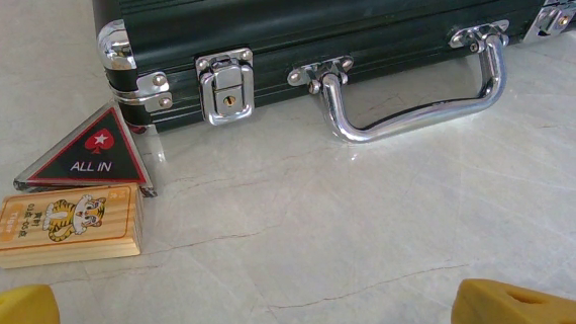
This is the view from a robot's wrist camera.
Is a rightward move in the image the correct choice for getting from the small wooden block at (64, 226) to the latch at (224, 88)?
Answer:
yes
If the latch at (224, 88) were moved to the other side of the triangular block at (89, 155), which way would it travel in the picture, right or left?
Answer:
left
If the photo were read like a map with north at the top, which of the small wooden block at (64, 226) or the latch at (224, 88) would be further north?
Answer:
the latch
